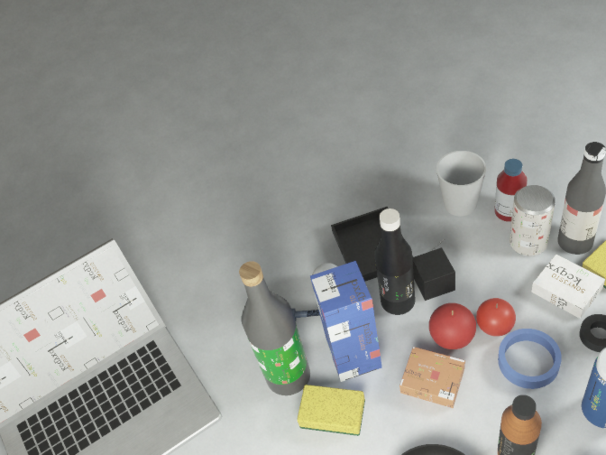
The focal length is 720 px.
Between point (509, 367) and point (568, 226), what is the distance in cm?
27.3

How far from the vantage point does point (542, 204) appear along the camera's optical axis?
1196mm

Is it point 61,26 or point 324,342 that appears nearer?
point 324,342

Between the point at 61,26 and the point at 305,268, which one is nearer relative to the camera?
the point at 305,268

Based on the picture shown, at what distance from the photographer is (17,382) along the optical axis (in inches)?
47.30

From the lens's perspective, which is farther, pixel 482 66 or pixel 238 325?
pixel 482 66

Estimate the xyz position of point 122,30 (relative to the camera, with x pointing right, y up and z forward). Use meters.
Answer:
(-0.482, 0.525, 1.929)

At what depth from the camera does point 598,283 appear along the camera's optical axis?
1.192m

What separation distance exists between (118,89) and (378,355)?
99.7 centimetres

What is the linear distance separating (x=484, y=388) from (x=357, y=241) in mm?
364

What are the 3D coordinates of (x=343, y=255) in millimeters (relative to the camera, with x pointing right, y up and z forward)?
(74, -52, 1337)

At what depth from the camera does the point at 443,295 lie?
125.9 centimetres

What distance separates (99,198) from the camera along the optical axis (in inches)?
60.73

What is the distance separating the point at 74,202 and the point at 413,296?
0.764 m

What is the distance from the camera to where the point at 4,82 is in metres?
1.863

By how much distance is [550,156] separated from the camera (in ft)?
4.655

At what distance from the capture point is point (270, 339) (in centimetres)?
104.8
